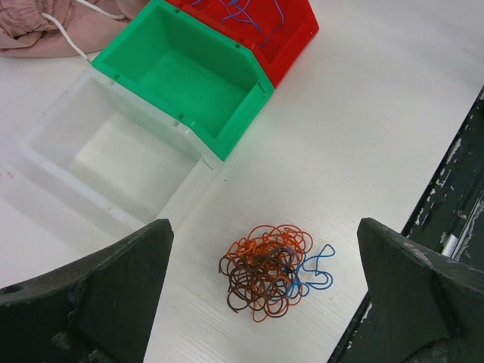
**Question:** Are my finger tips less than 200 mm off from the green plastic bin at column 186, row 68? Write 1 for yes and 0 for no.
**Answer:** 0

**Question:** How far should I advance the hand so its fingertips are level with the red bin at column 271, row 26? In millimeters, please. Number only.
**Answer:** 401

